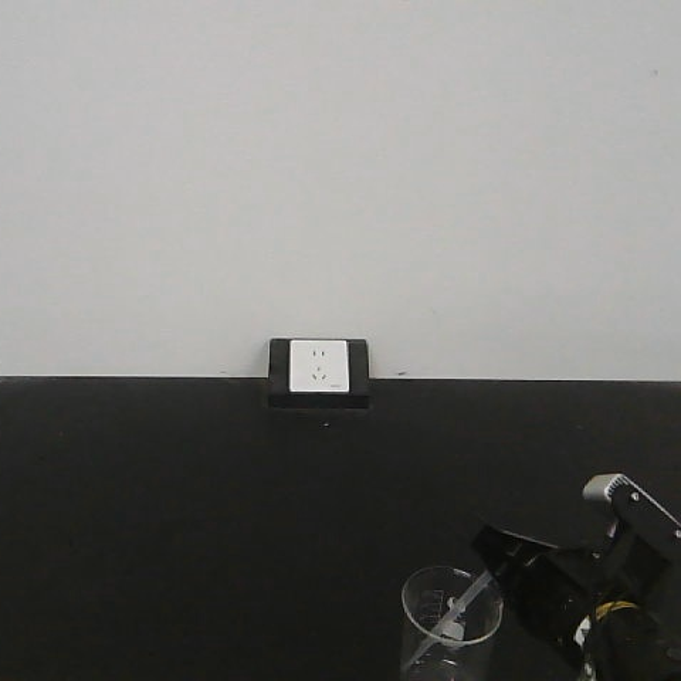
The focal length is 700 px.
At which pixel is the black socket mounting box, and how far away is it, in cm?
(359, 396), 99.2 cm
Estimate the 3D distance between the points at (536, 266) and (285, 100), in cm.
42.7
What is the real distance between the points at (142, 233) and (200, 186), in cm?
10.8
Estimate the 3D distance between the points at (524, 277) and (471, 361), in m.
0.147
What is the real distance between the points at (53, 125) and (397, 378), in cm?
60.8
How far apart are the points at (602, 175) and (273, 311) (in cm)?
49.6
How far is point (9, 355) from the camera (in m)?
1.079
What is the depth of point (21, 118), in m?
0.930
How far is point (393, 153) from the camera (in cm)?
93.8
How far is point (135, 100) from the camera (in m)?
0.913
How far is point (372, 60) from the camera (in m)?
0.893
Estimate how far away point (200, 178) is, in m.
0.952
